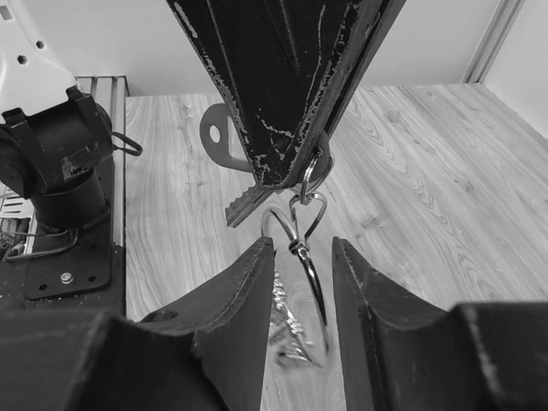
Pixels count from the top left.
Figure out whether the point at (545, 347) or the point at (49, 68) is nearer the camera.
Comparing the point at (49, 68) with the point at (545, 347), the nearer to the camera is the point at (545, 347).
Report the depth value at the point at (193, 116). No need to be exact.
Looking through the camera, the point at (193, 116) is about 23 inches away.
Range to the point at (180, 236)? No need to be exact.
The camera depth at the point at (180, 236) is 16 inches.
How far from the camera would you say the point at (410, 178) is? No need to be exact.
The distance from the camera to the point at (410, 178) is 20 inches.
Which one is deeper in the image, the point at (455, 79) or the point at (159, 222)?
Measured from the camera, the farther of the point at (159, 222) and the point at (455, 79) is the point at (455, 79).
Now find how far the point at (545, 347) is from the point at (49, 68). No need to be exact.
Measured in 3D, the distance from the point at (49, 68) to the point at (545, 347) is 14 inches.
